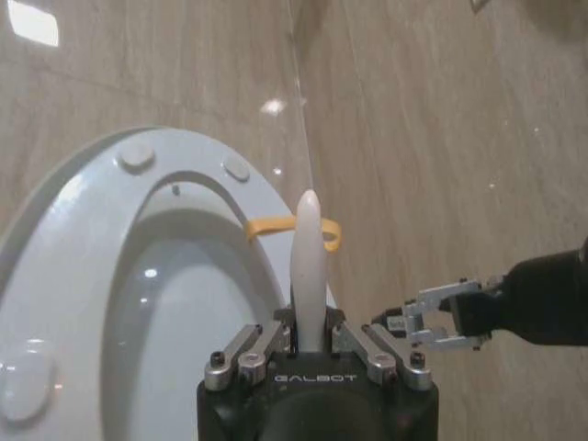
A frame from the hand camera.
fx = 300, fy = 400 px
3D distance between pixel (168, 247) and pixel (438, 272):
49 cm
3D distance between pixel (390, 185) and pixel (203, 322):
47 cm
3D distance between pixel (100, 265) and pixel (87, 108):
38 cm
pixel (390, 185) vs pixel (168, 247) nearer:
Pixel (168, 247)
